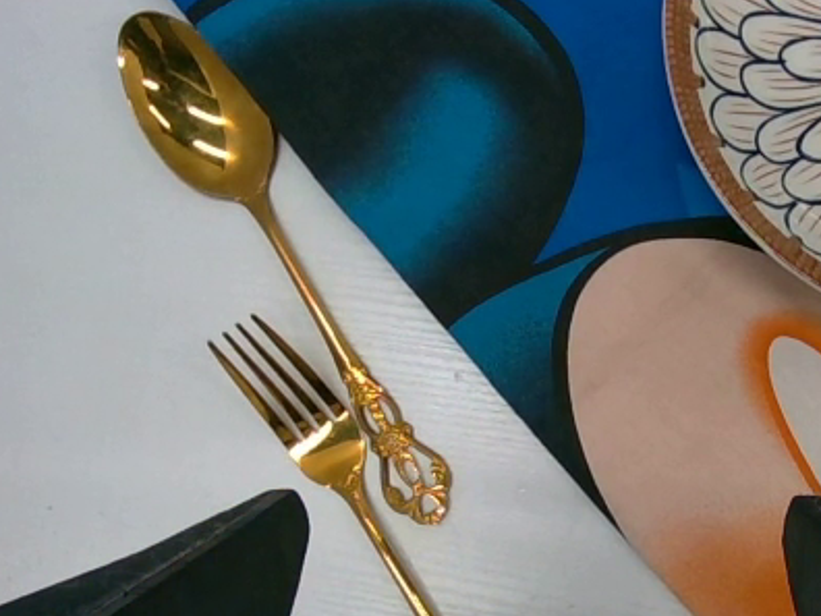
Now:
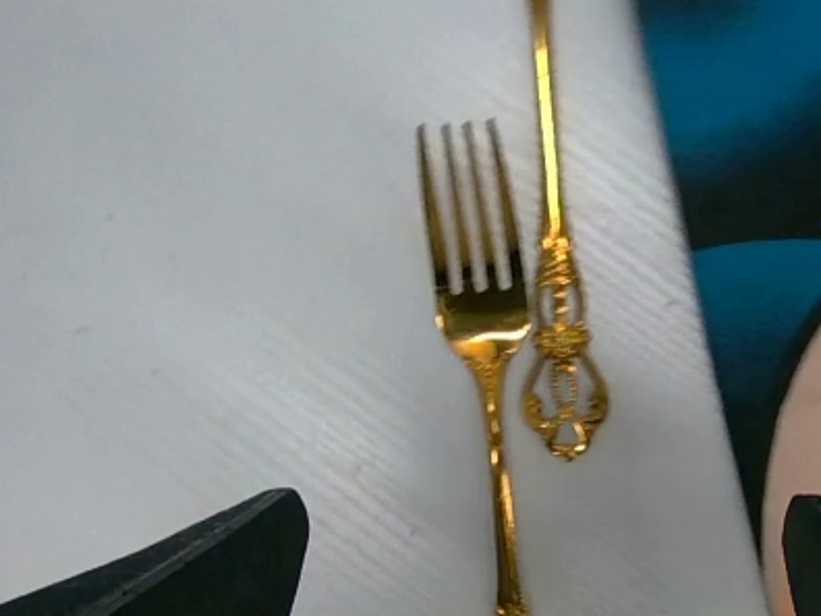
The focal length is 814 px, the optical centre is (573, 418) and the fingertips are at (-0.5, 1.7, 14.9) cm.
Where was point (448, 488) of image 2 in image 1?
[362, 587]
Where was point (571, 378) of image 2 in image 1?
[411, 462]
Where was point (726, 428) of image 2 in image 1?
[540, 443]
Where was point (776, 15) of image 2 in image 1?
[425, 147]
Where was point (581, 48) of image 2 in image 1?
[311, 237]
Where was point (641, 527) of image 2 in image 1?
[517, 548]
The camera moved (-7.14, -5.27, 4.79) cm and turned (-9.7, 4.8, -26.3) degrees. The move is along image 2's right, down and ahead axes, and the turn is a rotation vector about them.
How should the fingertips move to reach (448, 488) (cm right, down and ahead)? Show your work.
In image 1: (362, 587)
Lens distortion: small
Corrected for the turn = (362, 587) rotated by (9.7, -4.8, 26.3) degrees = (269, 326)
Shift in x = 269 − 448 = -179 px
Pixels from centre = 269 − 573 = -304 px
Depth = (focal length × move right − pixels from centre × move ahead) / shift = (814 × (-7.14) − (-304) × 4.79) / (-179) = (-5811.96 − (-1456.16)) / (-179) = -4355.8 / (-179) = 24.3 cm
Right of the camera = (x − centre x) × depth / focal length = (448 − 573) × 24.3 / 814 = -3.7 cm
Down from the camera = (y − centre y) × depth / focal length = (488 − 418) × 24.3 / 814 = 2.1 cm
Offset = (right, down, depth) − fingertips = (-3.7, 2.1, 24.3) − (-0.5, 1.7, 14.9) = (-3.2, 0.4, 9.4) cm
Between the fingers? no
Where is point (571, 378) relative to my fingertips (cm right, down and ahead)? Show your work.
In image 1: (411, 462)
Lens distortion: small
Corrected for the turn = (411, 462) rotated by (9.7, -4.8, 26.3) degrees = (367, 233)
Shift in x = 367 − 571 = -204 px
Pixels from centre = 367 − 573 = -206 px
Depth = (focal length × move right − pixels from centre × move ahead) / shift = (814 × (-7.14) − (-206) × 4.79) / (-204) = (-5811.96 − (-986.74)) / (-204) = -4825.22 / (-204) = 23.7 cm
Right of the camera = (x − centre x) × depth / focal length = (571 − 573) × 23.7 / 814 = -0.1 cm
Down from the camera = (y − centre y) × depth / focal length = (378 − 418) × 23.7 / 814 = -1.2 cm
Offset = (right, down, depth) − fingertips = (-0.1, -1.2, 23.7) − (-0.5, 1.7, 14.9) = (0.4, -2.9, 8.8) cm
Between the fingers? no
